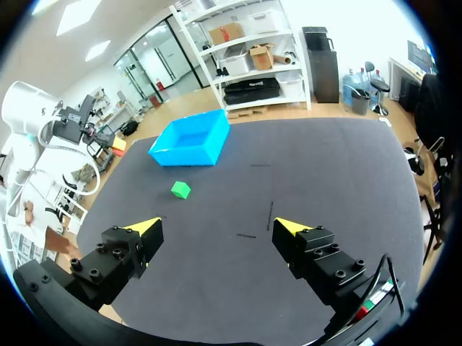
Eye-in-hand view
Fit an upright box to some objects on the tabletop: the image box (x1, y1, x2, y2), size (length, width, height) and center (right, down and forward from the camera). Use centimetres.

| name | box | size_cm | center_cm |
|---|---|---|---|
| green cube | [171, 181, 191, 199] | [3.5, 3.4, 2.7] | [-12.0, 4.6, 36.1] |

